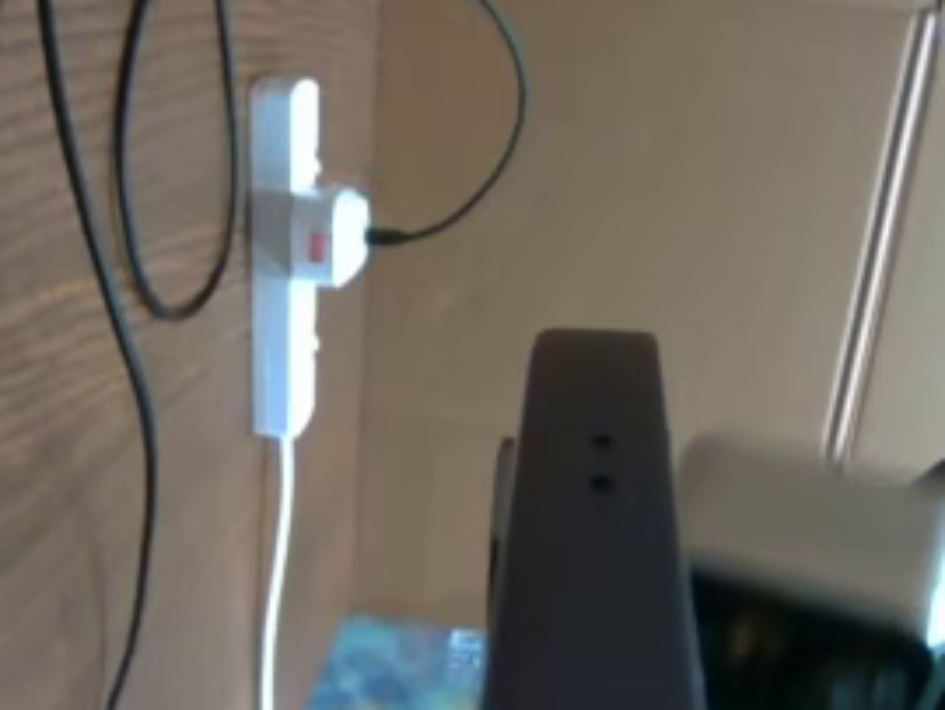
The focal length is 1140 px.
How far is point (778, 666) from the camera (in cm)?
16.1
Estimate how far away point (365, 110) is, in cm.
93.0
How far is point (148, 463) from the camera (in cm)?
48.7
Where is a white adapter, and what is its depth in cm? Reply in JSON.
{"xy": [306, 218], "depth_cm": 62.6}
